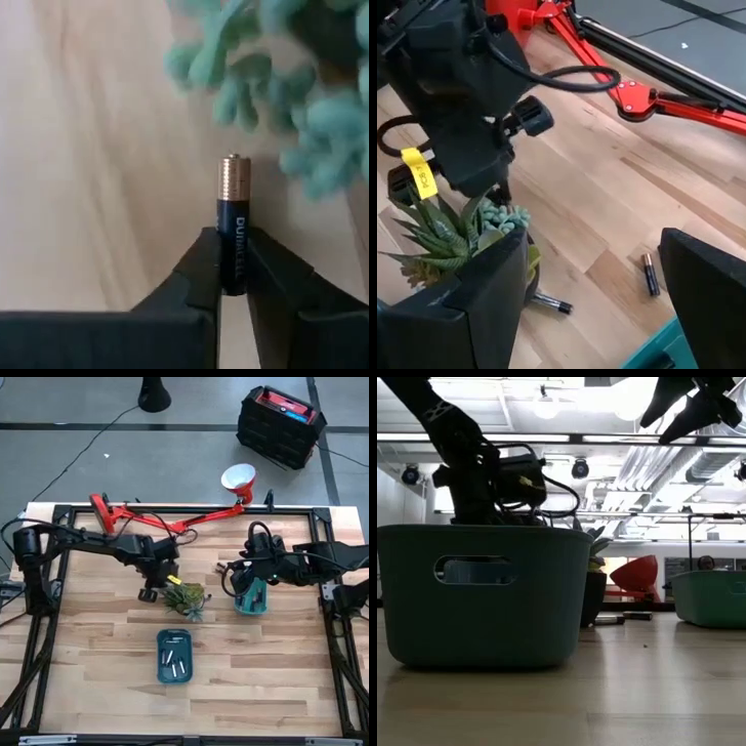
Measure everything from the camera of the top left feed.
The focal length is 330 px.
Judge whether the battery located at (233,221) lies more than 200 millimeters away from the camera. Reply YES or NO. NO
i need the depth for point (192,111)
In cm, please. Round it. 11 centimeters
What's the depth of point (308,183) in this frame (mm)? 101 millimeters
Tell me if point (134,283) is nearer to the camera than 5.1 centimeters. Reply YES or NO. NO
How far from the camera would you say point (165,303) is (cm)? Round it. 6 centimeters
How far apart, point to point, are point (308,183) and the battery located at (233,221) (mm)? 27 millimeters
